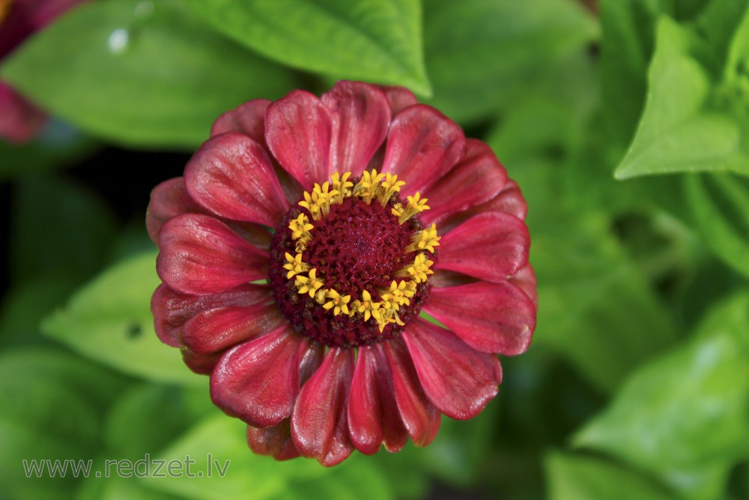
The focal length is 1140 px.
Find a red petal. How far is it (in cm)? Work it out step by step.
Pixel: (324, 411)
Edge pixels: (317, 459), (336, 348)
Apparent size = √((336 - 317)² + (459 - 348)²) = 113 px
Actual size ≈ 1.6 cm
Distance from the camera = focal length × actual size / apparent size = 1140 × 1.6 / 113 = 16.1 cm
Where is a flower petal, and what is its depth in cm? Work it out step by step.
Pixel: (191, 306)
Edge pixels: (153, 318), (270, 289)
Apparent size = √((270 - 153)² + (318 - 289)²) = 121 px
Actual size ≈ 1.8 cm
Distance from the camera = focal length × actual size / apparent size = 1140 × 1.8 / 121 = 17.0 cm
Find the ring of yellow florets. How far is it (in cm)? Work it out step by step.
Pixel: (337, 282)
Edge pixels: (313, 336), (397, 178)
Apparent size = √((397 - 313)² + (336 - 178)²) = 179 px
Actual size ≈ 2.7 cm
Distance from the camera = focal length × actual size / apparent size = 1140 × 2.7 / 179 = 17.2 cm
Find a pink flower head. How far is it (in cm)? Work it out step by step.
Pixel: (341, 270)
Edge pixels: (153, 198), (530, 339)
Apparent size = √((530 - 153)² + (339 - 198)²) = 403 px
Actual size ≈ 6.1 cm
Distance from the camera = focal length × actual size / apparent size = 1140 × 6.1 / 403 = 17.3 cm
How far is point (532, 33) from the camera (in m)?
0.24
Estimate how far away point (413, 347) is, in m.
0.18
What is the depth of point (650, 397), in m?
0.22
